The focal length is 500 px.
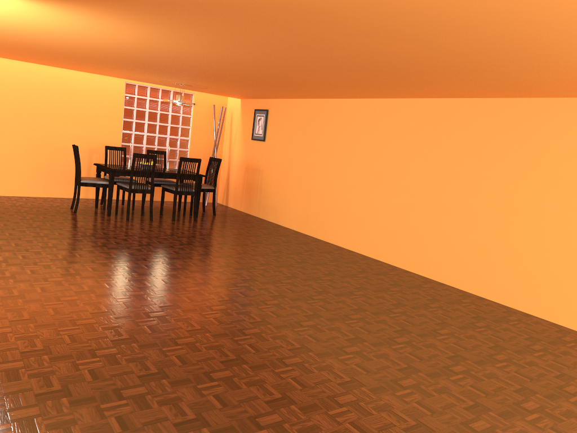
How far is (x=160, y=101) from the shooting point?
24.7 ft

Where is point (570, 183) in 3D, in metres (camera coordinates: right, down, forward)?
(2.13, -0.25, 3.78)

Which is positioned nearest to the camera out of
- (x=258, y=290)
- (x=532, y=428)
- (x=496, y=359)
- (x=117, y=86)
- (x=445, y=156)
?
(x=532, y=428)

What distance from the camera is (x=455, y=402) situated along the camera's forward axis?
2.39 meters

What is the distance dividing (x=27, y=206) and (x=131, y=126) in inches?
77.4

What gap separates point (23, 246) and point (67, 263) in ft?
2.04

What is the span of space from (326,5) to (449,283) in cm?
323

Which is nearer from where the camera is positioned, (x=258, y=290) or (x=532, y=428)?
(x=532, y=428)

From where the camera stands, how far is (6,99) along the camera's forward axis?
20.9ft

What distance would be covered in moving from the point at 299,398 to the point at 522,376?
1.36 meters

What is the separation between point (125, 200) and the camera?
7386 millimetres

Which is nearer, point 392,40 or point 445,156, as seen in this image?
point 392,40

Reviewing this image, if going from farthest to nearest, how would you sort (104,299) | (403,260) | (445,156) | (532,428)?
(403,260)
(445,156)
(104,299)
(532,428)

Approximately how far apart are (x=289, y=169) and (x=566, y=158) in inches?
142

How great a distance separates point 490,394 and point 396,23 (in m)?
1.86

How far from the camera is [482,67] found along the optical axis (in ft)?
9.97

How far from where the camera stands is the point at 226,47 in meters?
3.42

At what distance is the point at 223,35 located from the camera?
3009 mm

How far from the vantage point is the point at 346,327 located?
322cm

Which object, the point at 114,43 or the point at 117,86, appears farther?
the point at 117,86

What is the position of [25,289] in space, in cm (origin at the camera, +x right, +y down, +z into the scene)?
(-169, 47, 321)

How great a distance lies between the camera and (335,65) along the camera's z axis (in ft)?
11.9

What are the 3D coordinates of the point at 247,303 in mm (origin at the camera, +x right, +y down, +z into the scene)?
(-283, 600, 3466)
